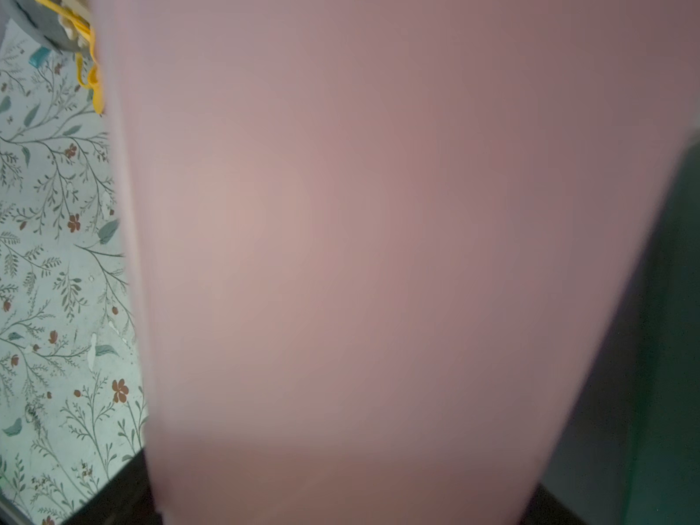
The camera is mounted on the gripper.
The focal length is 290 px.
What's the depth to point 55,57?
11.9 in
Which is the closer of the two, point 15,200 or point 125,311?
point 125,311
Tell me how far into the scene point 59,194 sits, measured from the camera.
10.8 in
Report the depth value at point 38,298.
10.4 in
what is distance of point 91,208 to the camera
10.4 in
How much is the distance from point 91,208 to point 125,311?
4.3 in
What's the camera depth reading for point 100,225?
10.2 in
